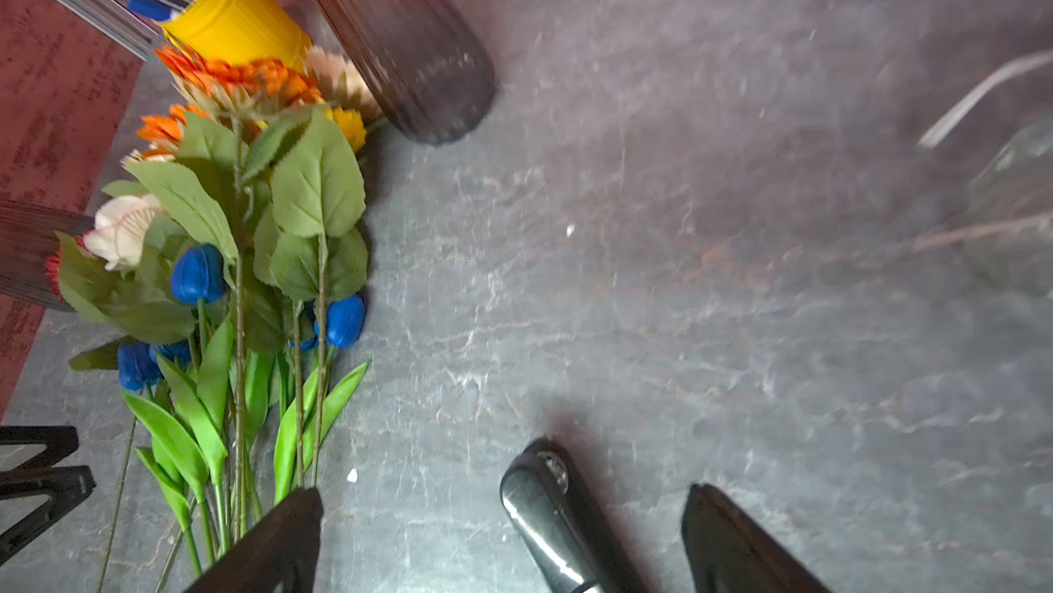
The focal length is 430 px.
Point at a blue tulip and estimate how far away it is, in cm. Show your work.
Pixel: (197, 280)
Opposite edges: (193, 247), (199, 299)
Size in the image = sqrt((199 - 193)^2 + (299 - 247)^2) = 52 px
Actual size ≈ 3.8 cm
Depth = focal length * actual size / size in the image = 430 * 3.8 / 52 = 31.4 cm
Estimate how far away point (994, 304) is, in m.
0.226
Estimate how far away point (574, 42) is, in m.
0.368
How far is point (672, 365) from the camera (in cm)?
27.3
